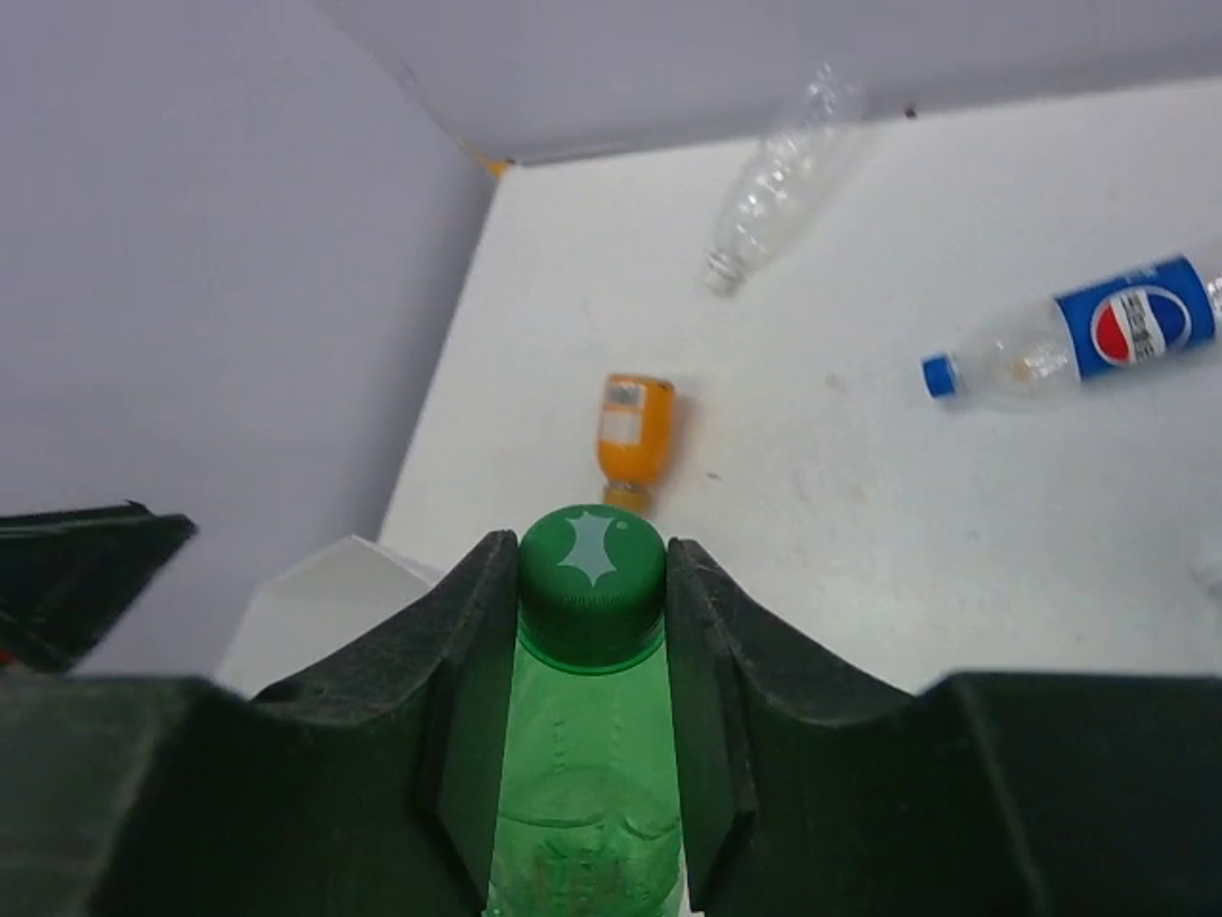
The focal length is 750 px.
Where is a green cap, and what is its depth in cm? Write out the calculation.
Location: (592, 562)
Opposite edges: (592, 505), (592, 673)
Apparent size = 673 − 505 = 168 px
Actual size ≈ 3.3 cm
Depth = focal length × actual size / apparent size = 750 × 3.3 / 168 = 14.7 cm
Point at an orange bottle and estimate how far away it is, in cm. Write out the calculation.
Location: (638, 402)
Opposite edges: (598, 439), (668, 447)
Apparent size = √((668 − 598)² + (447 − 439)²) = 70 px
Actual size ≈ 6.1 cm
Depth = focal length × actual size / apparent size = 750 × 6.1 / 70 = 65.4 cm
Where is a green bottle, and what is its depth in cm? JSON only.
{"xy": [587, 822], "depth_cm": 16.2}
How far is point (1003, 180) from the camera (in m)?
0.603
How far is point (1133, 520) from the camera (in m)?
0.486
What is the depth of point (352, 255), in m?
0.837
